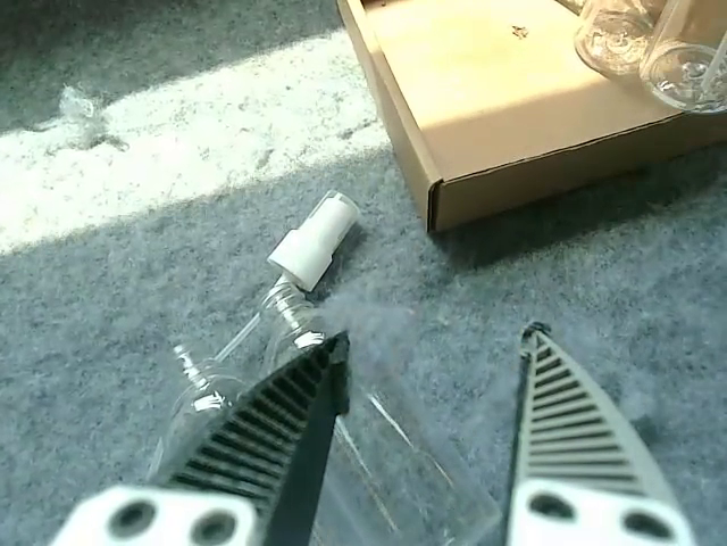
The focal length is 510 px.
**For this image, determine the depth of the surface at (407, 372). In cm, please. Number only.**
20.5

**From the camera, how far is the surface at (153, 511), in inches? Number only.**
3.0

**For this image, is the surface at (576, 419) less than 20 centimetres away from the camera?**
Yes

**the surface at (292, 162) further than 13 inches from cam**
No

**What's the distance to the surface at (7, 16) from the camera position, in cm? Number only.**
31.0

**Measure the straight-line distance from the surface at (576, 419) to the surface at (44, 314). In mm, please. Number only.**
229

